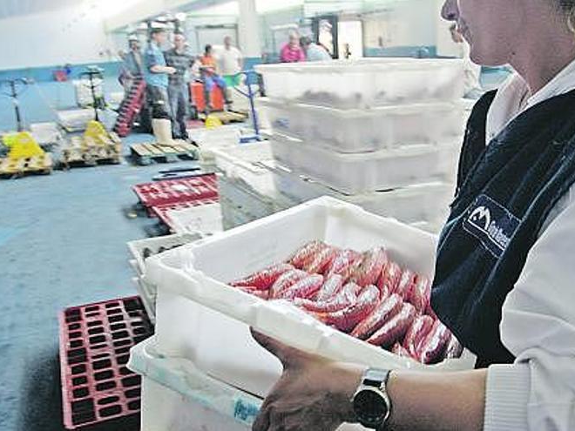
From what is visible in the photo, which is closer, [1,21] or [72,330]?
[72,330]

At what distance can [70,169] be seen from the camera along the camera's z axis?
22.6ft

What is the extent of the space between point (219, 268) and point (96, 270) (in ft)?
7.85

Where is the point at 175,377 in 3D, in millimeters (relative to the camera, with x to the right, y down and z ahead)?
(-218, 317, 1178)

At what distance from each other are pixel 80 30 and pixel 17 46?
7.99 ft

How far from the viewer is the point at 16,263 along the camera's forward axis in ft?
12.6

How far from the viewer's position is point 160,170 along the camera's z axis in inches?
257

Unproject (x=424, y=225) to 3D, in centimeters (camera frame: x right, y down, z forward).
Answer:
(54, 4, 230)

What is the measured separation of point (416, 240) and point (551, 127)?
2.62ft

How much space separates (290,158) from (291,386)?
5.82 ft

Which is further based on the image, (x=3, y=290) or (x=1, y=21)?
(x=1, y=21)

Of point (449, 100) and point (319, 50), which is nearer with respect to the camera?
point (449, 100)

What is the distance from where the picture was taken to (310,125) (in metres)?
2.32

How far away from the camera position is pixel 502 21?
82 centimetres

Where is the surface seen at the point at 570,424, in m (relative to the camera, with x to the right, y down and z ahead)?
(0.31, 0.23, 0.63)

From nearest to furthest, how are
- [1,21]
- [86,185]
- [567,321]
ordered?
1. [567,321]
2. [86,185]
3. [1,21]

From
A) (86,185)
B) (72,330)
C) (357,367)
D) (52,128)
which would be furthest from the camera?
(52,128)

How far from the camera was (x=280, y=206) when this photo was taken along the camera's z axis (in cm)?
246

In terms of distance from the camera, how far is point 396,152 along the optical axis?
2.17 m

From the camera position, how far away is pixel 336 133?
2.16 metres

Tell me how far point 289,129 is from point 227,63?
31.0 feet

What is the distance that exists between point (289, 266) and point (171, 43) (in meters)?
7.98

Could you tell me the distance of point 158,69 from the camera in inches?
333
